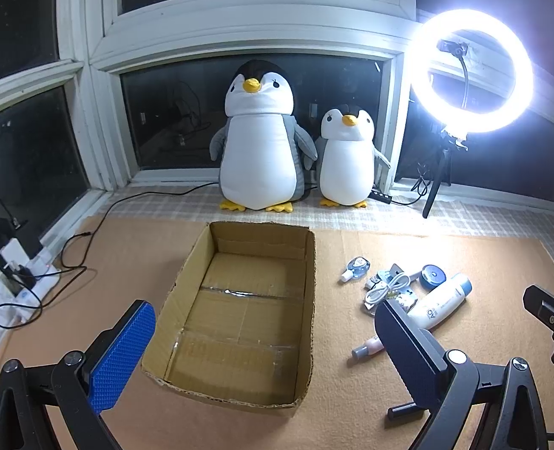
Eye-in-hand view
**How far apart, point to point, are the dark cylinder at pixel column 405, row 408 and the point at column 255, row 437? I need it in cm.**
16.8

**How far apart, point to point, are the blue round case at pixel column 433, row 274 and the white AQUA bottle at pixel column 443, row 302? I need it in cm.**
7.0

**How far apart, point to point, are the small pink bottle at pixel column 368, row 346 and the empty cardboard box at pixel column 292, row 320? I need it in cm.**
10.6

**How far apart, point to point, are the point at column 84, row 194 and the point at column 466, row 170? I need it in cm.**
106.8

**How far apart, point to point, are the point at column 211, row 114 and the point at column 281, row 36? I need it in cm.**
25.7

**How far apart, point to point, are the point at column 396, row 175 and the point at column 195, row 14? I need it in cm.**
59.5

